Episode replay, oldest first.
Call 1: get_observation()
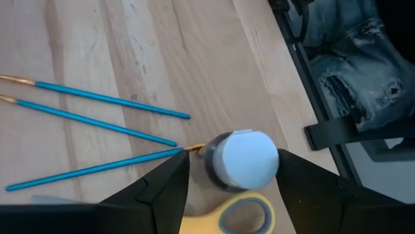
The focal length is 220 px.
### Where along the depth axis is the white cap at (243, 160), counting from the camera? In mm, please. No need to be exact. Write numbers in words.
Ninety-five millimetres

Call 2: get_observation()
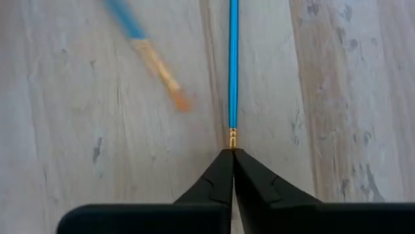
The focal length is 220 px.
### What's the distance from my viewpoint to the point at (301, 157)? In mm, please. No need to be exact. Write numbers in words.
One hundred eight millimetres

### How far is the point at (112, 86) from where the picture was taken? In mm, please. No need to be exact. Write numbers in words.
One hundred seven millimetres

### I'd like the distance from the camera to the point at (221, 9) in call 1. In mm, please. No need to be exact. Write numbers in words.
Two hundred thirty-five millimetres

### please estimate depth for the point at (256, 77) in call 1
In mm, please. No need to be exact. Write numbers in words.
Two hundred twenty-two millimetres

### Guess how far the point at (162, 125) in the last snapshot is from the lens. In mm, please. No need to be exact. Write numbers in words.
One hundred seven millimetres

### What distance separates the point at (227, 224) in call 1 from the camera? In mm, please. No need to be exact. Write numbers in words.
One hundred eighty millimetres

